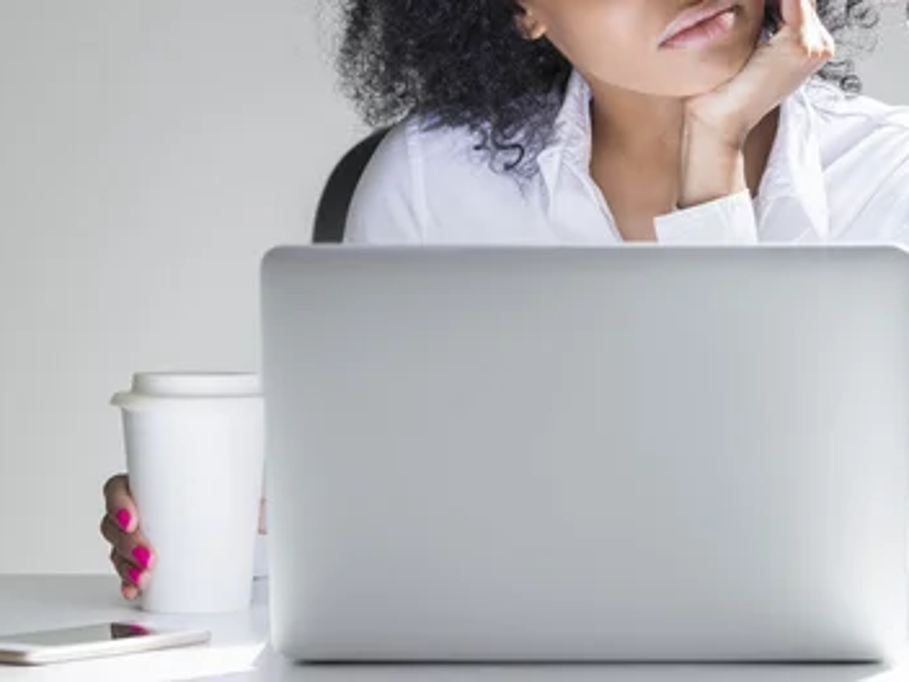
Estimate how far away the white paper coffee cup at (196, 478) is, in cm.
137.0
